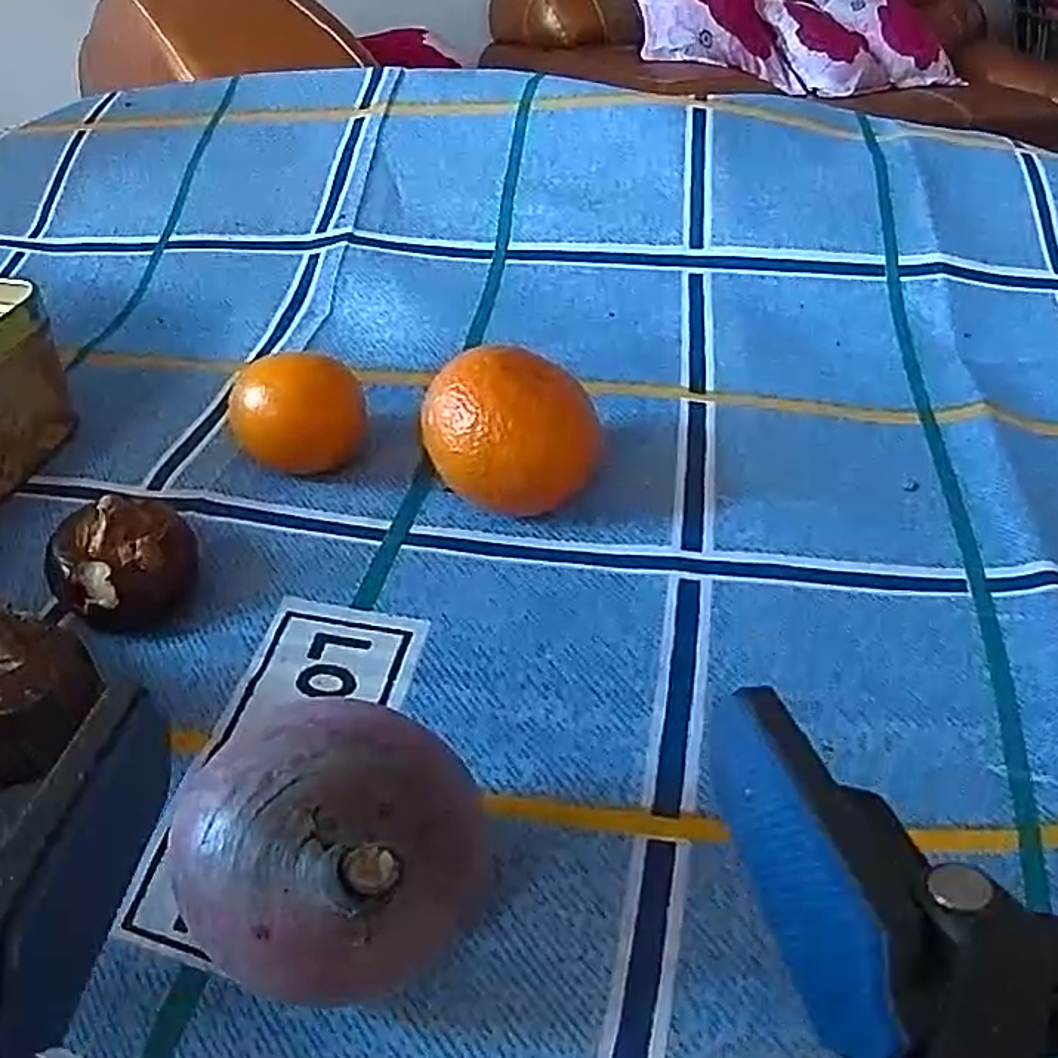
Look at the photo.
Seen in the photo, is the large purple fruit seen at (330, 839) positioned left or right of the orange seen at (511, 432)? left
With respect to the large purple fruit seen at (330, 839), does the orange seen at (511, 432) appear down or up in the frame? up
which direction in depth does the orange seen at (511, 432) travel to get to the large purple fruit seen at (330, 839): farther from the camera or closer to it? closer
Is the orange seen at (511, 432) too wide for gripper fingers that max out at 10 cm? no
